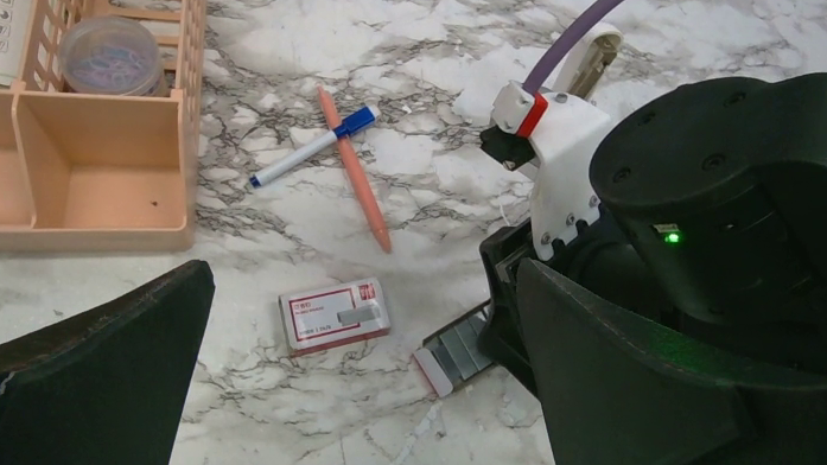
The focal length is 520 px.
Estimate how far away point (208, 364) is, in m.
0.324
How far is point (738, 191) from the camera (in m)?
0.136
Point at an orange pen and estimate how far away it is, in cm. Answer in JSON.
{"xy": [350, 159], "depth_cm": 38.9}
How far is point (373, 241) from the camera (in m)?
0.380
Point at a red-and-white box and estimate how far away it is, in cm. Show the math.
Position in the image: (332, 316)
Edges: (285, 326), (384, 306)
Size in the image = sqrt((384 - 285)**2 + (326 - 306)**2) = 101 px
True size ~ 6.6 cm
Depth = focal length * true size / size in the image = 520 * 6.6 / 101 = 34.0 cm
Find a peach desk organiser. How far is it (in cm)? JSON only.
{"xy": [29, 167], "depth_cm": 28.2}
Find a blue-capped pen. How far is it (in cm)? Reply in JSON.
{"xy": [360, 120], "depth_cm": 38.8}
